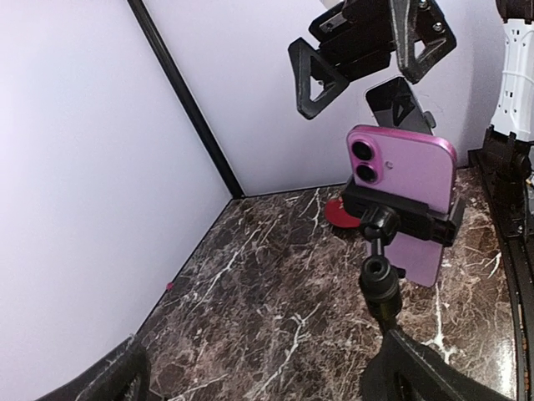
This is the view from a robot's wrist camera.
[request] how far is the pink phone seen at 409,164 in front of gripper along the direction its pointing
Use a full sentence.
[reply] The remaining forward travel before the fingers are even with the pink phone seen at 409,164 is 8.3 centimetres.
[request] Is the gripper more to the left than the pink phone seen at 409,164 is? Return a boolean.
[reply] true
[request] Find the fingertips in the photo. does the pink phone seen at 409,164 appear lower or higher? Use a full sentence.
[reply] In the photo, the pink phone seen at 409,164 appears higher than the fingertips.
